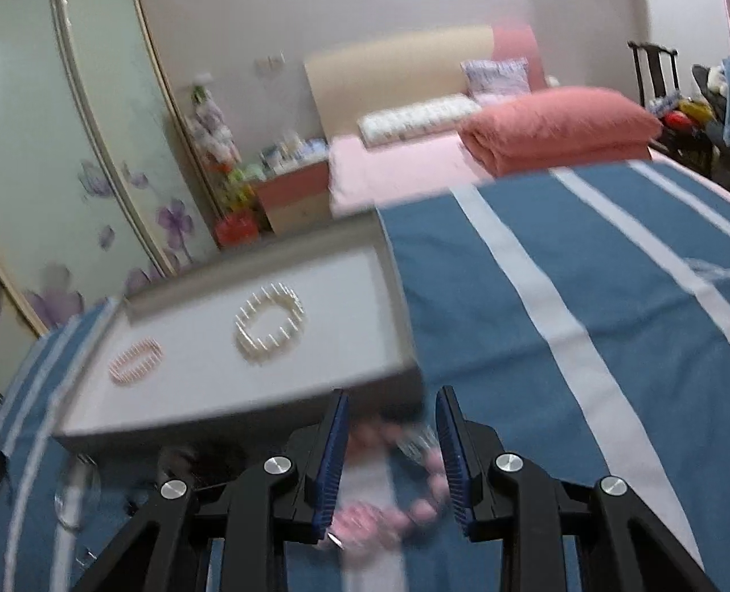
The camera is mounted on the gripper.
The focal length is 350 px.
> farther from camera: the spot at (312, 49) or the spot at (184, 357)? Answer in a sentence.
Of the spot at (312, 49) and the spot at (184, 357), the camera is farther from the spot at (312, 49).
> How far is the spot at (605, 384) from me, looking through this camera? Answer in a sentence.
From the lens, the spot at (605, 384) is about 16 centimeters away.
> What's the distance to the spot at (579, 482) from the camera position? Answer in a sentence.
The distance between the lens and the spot at (579, 482) is 12 centimeters.
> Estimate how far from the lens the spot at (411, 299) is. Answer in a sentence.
The spot at (411, 299) is at a depth of 26 centimeters.
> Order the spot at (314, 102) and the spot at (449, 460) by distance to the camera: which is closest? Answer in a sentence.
In the depth comparison of the spot at (314, 102) and the spot at (449, 460), the closer one is the spot at (449, 460).
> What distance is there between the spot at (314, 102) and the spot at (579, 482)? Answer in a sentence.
The straight-line distance between the spot at (314, 102) and the spot at (579, 482) is 229 centimeters.
